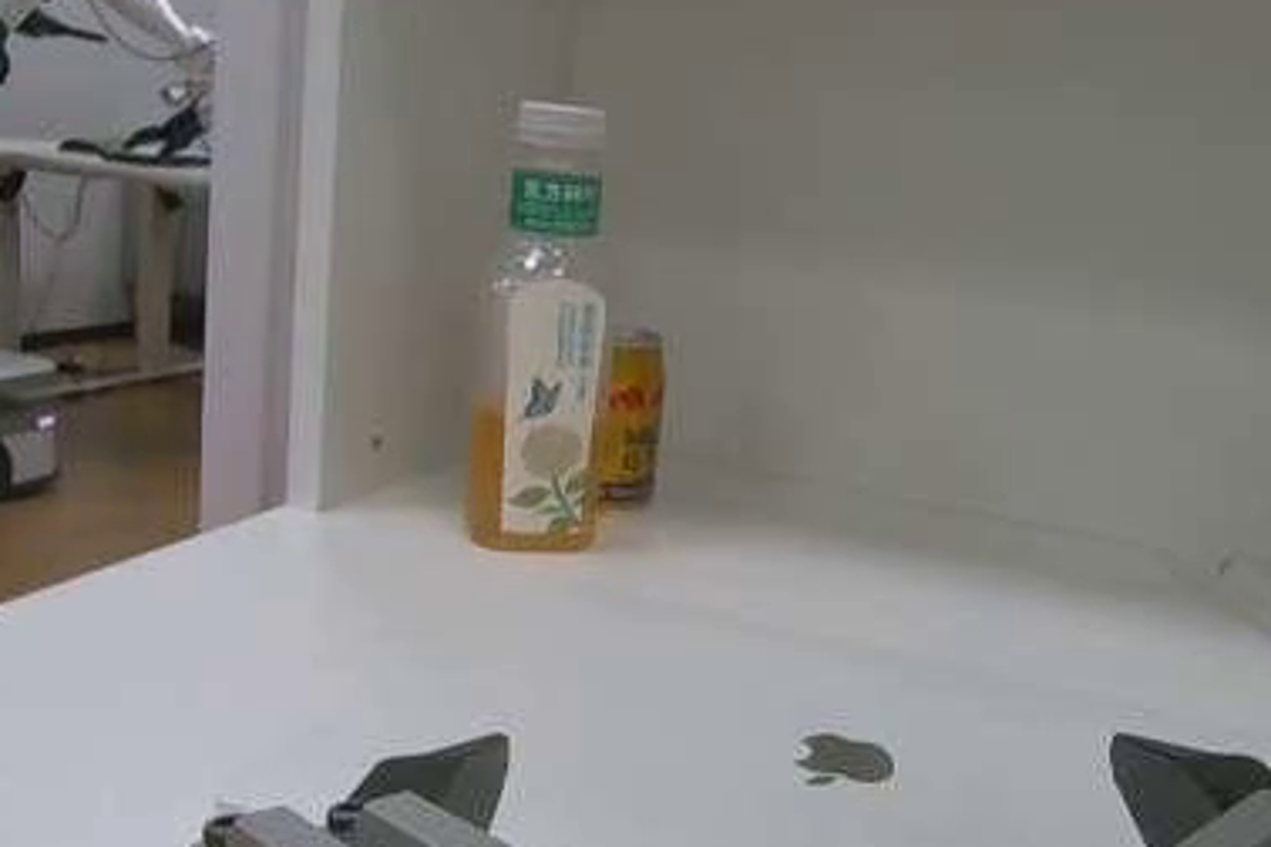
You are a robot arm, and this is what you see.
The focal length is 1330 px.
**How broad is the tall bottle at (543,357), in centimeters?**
5.4 cm.

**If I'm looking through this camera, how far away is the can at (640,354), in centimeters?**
68.7 cm.

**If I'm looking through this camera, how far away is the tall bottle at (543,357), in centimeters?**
59.3 cm.

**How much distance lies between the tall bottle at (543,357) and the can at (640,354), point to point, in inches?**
4.0 in.

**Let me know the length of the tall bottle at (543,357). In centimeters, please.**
20.2 cm.

